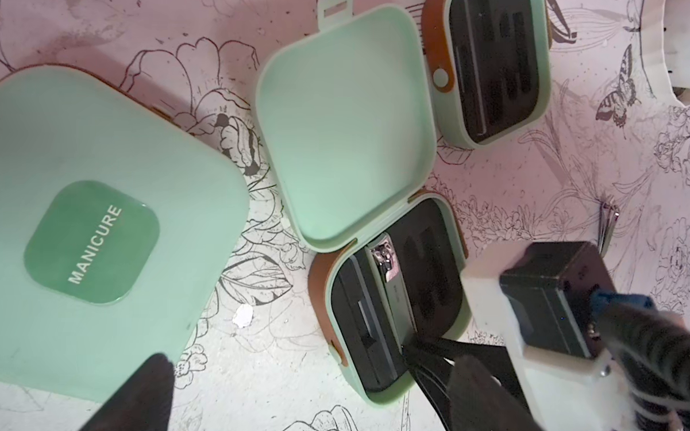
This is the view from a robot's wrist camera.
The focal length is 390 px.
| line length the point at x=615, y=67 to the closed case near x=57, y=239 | 46.9 cm |
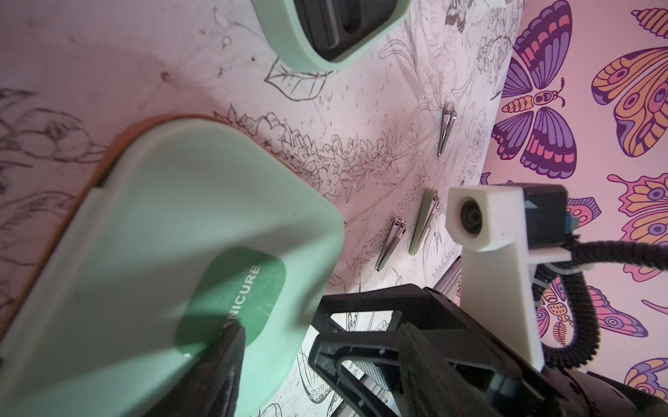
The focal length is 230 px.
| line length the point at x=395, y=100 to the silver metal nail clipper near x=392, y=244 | 12.6 cm |
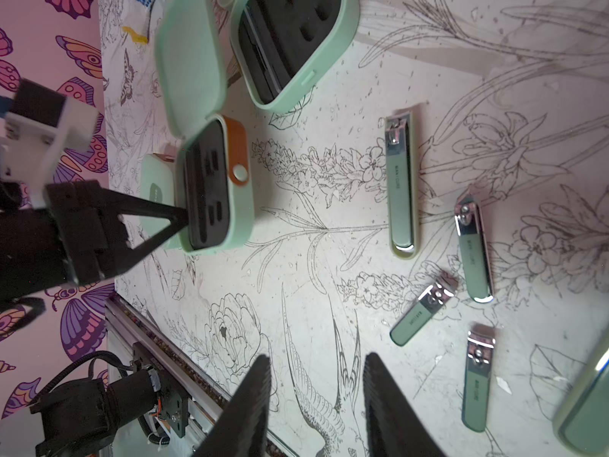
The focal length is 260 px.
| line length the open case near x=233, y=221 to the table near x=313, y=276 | 8.0 cm |
